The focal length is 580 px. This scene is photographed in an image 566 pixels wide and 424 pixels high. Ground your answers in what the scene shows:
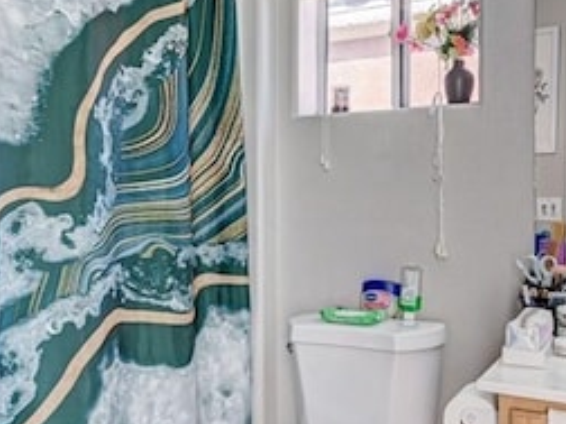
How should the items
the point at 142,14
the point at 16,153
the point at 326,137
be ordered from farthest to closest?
the point at 326,137 > the point at 142,14 > the point at 16,153

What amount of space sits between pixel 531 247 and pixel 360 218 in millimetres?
521

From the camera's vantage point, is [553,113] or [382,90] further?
[382,90]

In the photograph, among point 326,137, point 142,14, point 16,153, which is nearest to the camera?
point 16,153

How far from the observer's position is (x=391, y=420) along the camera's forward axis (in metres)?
1.51

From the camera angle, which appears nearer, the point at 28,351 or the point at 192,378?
the point at 28,351

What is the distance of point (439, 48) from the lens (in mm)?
1635

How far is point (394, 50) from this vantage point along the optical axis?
179 cm

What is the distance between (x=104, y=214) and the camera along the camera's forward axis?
1.42m

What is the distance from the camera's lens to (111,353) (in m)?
1.45

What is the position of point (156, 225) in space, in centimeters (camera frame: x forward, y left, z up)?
(155, 30, -3)

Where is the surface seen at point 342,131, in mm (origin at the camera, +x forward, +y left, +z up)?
(1815, -200, 253)

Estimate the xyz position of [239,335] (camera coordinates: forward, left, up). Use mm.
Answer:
(1765, 112, -365)

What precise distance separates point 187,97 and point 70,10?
0.38 meters

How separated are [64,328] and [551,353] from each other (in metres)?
1.09

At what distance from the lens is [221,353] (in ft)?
5.65

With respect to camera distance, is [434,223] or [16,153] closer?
[16,153]

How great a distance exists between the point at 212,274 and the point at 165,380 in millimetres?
310

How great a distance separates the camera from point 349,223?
1800 mm

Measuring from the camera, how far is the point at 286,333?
1.93 metres

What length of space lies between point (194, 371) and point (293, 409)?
0.42m

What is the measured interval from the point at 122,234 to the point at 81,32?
0.47 meters

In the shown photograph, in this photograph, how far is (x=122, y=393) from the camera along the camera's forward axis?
1482 millimetres
